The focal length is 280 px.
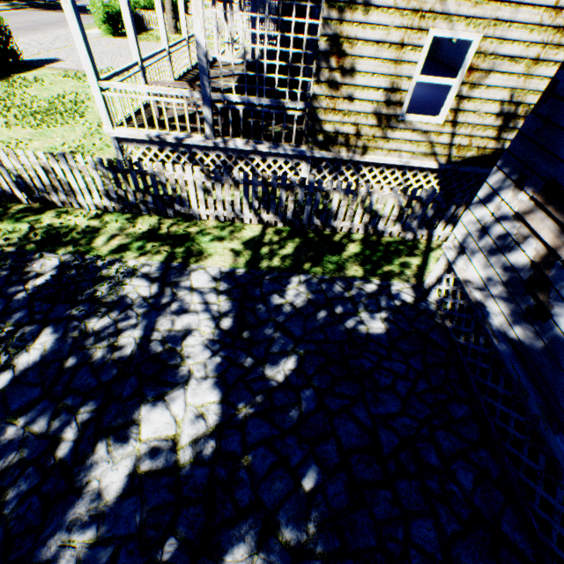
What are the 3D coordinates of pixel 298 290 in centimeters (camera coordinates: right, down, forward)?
(31, 16, 533)

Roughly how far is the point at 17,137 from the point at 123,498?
1105 centimetres

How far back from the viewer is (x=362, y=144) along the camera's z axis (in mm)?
7031

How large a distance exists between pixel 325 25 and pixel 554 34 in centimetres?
442

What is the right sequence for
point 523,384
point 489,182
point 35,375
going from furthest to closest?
point 489,182 > point 35,375 > point 523,384

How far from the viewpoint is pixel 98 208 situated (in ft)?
21.3

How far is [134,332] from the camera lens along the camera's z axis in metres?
4.44

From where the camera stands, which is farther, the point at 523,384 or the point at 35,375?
the point at 35,375

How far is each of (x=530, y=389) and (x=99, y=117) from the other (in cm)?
1396

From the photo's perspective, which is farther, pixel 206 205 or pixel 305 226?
pixel 206 205

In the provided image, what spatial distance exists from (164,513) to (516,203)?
18.1 feet

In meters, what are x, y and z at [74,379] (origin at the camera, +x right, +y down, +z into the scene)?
(-2.85, 1.34, 3.88)

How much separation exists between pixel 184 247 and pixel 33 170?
3.46m

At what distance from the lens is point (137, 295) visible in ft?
16.2

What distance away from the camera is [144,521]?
2943mm

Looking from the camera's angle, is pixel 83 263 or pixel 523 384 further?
pixel 83 263

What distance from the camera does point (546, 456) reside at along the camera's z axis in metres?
3.05

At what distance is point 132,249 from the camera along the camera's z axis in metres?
5.73

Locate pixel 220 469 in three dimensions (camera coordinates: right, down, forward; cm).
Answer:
(-72, 220, 331)

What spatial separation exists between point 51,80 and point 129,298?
14.8 metres

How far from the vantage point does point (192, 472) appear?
326 centimetres

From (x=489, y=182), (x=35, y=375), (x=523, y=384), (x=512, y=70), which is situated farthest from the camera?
(x=512, y=70)

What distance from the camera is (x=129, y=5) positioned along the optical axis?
726 centimetres
